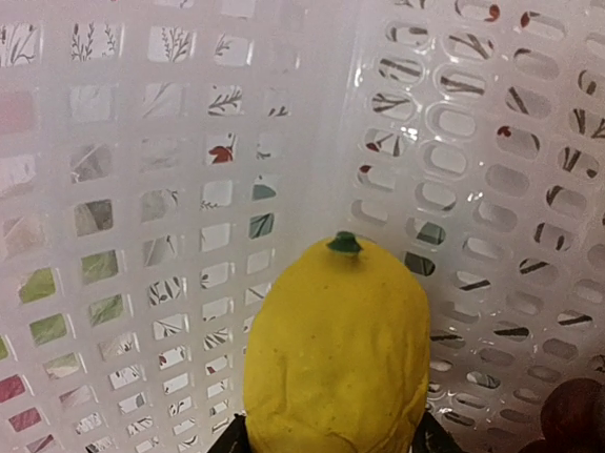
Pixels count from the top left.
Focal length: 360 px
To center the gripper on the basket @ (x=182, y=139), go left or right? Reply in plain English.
From the hand's current position, the basket @ (x=182, y=139) is to the left.

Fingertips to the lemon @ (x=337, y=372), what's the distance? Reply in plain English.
The straight-line distance between the gripper tips and the lemon @ (x=337, y=372) is 0.039 m.

